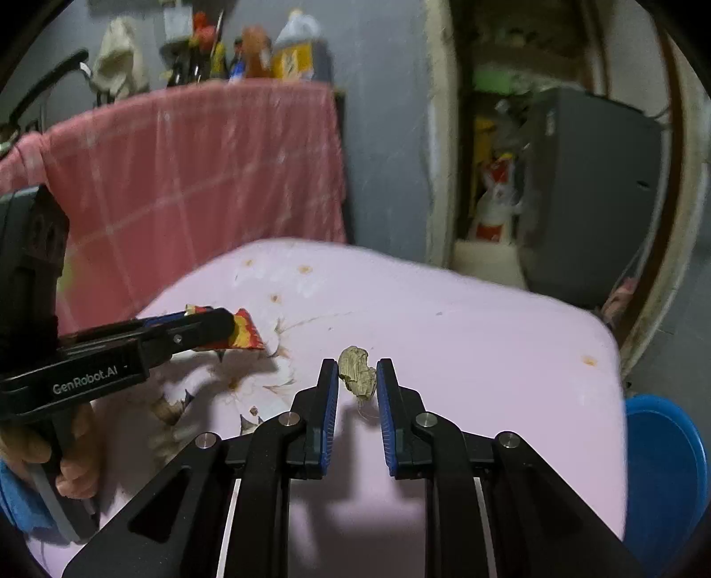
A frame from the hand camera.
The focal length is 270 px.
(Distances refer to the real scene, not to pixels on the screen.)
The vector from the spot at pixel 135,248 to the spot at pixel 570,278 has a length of 1.256 m.
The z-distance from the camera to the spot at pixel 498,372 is 0.155 m.
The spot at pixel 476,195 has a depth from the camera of 1.329 m.
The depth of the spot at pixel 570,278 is 0.821 m.
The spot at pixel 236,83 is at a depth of 0.281 m.
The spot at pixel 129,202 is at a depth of 0.218 m.
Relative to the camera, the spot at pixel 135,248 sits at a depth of 0.243 m.
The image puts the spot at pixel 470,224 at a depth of 1.414 m.
